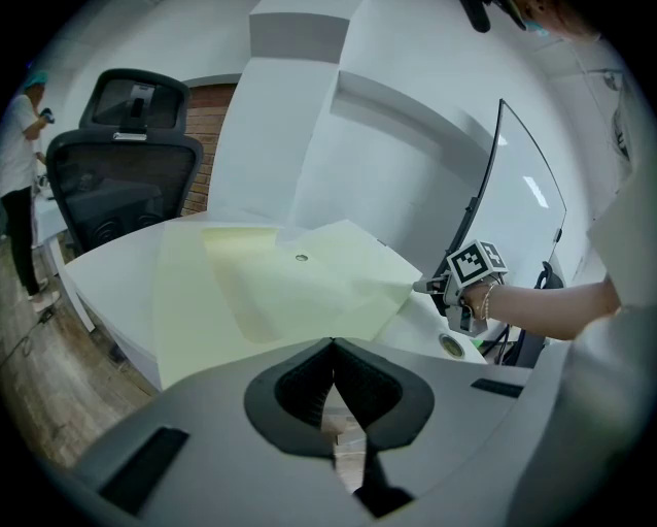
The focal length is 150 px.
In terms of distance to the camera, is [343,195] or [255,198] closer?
[255,198]

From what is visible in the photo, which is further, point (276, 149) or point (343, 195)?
point (343, 195)

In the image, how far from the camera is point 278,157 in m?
0.527

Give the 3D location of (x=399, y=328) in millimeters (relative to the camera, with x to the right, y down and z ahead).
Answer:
(125, 116, 251)

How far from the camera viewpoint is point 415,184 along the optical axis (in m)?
0.717

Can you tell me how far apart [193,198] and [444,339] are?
1.292m

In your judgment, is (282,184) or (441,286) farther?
(282,184)

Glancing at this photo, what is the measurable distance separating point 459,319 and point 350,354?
0.259 meters

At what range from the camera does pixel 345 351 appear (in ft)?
0.284

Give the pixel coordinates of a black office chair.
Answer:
(122, 155)

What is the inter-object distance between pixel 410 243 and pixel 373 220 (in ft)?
0.899

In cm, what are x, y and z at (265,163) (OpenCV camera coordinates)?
(-25.4, -40.1, 53.6)

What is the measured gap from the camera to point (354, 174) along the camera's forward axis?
0.713 metres

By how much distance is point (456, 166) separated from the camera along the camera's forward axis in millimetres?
655

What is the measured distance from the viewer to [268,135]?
490 mm

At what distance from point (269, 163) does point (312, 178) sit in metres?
0.245

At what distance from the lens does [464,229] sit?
511 mm

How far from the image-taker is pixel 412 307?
12.93 inches
